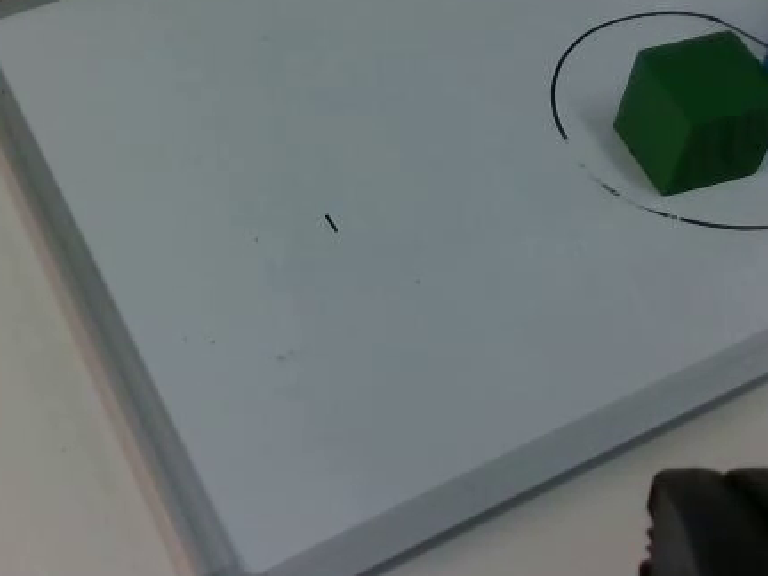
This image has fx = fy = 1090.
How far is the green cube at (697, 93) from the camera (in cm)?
50.7
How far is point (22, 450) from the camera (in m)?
0.437
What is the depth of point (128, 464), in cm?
43.1
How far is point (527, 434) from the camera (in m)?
0.433
